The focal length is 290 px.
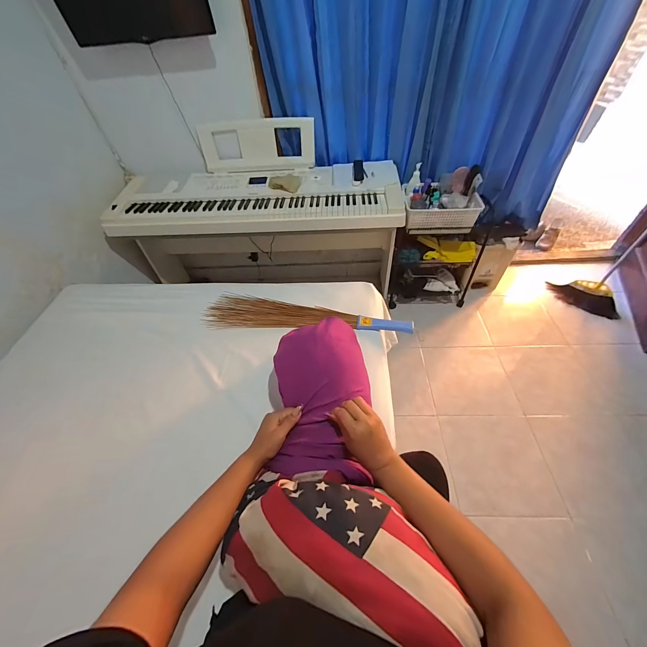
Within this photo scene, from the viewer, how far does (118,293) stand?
3.929 ft

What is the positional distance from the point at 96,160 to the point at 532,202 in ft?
7.24

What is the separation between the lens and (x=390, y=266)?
5.293ft

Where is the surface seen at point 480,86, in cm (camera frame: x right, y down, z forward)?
(66.4, -100.0, 121.6)

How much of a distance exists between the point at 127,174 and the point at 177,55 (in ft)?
2.16

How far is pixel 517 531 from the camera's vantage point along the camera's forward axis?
108.0 cm

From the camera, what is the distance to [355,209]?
126.9 centimetres

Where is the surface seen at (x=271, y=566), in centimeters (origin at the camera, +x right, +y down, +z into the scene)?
(-6.2, 28.9, 34.3)

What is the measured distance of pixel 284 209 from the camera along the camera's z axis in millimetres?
1310

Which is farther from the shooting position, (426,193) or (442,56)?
(426,193)

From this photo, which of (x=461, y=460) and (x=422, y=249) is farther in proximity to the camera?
(x=422, y=249)

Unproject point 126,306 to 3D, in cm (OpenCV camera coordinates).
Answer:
(-81.5, -7.0, 119.1)

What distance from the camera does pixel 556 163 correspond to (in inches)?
55.44

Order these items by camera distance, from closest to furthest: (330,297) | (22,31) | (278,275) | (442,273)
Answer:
(330,297) < (22,31) < (442,273) < (278,275)

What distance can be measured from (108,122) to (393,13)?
4.495 ft

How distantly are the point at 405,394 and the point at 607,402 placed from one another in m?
0.86

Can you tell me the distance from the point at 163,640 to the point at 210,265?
1.86 m

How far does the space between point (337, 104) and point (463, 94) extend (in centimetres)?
54.6

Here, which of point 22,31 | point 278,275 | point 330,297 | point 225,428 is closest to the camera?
point 225,428

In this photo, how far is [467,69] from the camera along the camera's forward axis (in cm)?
117.3

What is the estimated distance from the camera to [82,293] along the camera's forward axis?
3.741 feet

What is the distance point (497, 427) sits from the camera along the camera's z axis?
1333 mm

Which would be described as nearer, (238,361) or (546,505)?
(238,361)
